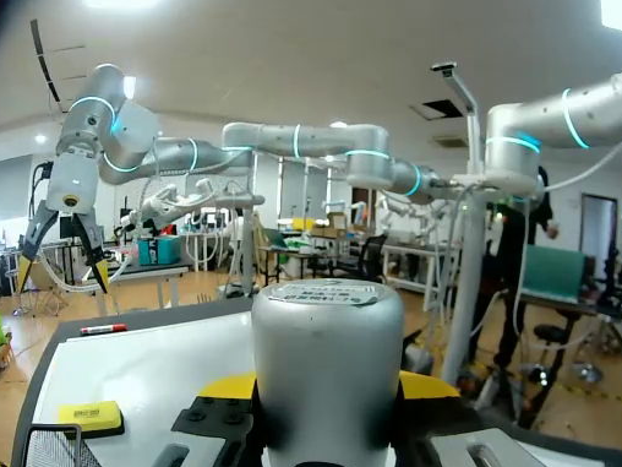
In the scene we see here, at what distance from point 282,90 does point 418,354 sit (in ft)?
10.188

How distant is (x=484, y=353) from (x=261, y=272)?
260.0 cm

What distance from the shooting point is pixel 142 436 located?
0.205 metres

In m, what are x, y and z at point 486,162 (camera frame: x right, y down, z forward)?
(0.360, -0.161, 0.438)

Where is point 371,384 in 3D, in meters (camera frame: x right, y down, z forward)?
(0.018, 0.045, 0.066)

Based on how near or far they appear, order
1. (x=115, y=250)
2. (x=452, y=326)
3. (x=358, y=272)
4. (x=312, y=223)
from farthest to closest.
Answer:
(x=312, y=223), (x=358, y=272), (x=115, y=250), (x=452, y=326)

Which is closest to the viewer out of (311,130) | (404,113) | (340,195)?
(311,130)

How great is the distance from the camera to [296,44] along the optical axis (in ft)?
6.323

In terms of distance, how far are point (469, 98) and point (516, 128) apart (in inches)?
21.04

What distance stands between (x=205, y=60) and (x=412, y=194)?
8.240 ft

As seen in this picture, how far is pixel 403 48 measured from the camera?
178.8 cm

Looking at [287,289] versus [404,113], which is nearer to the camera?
[287,289]

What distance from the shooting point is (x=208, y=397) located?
75 mm

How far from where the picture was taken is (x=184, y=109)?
10.530 ft

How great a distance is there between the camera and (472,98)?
0.771 meters

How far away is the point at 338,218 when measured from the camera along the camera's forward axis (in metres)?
4.468

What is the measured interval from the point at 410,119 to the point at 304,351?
3.967 meters

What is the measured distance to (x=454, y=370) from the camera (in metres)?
0.872

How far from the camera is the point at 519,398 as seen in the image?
0.619 meters

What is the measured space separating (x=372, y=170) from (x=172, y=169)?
0.520m

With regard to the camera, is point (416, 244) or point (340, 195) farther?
point (340, 195)

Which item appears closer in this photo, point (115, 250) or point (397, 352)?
point (397, 352)

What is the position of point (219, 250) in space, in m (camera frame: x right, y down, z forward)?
(-1.595, 0.271, 4.334)
